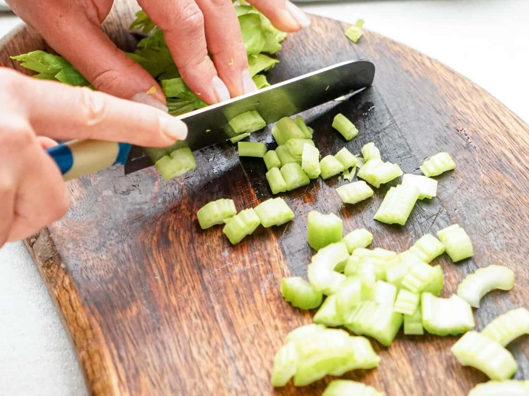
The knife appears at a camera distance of 30.9 in.
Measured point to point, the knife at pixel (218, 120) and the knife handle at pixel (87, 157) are 4.3 in apart.
